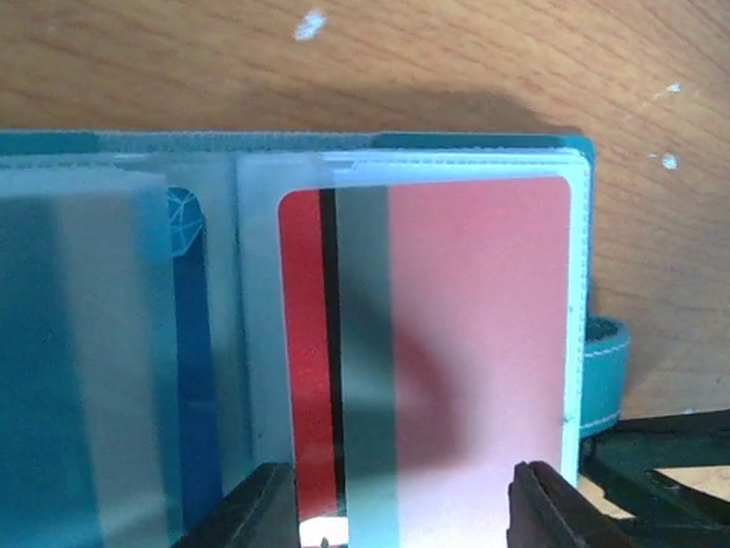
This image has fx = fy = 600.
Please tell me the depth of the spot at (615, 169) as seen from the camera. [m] 0.139 m
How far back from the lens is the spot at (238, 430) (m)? 0.086 m
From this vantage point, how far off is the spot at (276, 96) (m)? 0.094 m
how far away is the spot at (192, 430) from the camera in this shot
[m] 0.083 m
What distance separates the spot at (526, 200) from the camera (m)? 0.100 m
